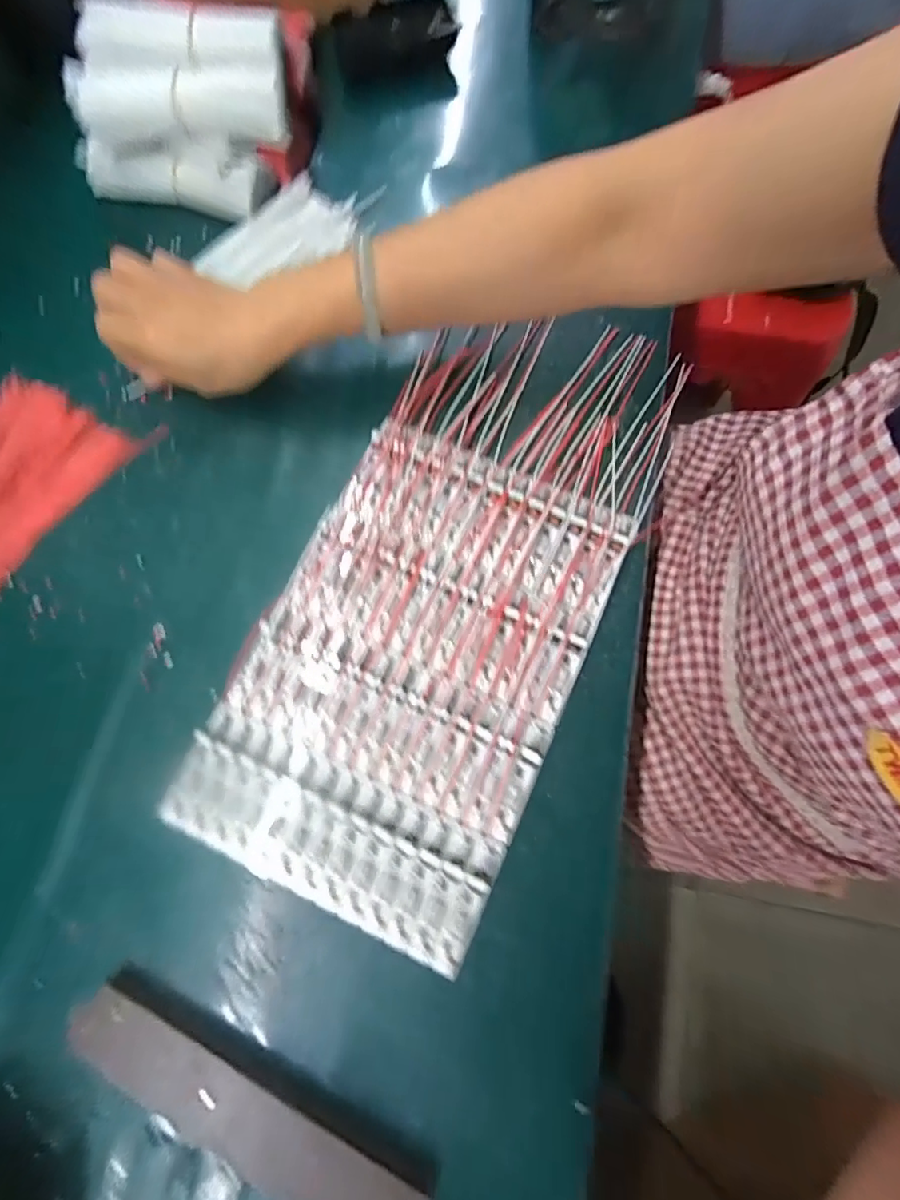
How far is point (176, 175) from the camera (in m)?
0.41
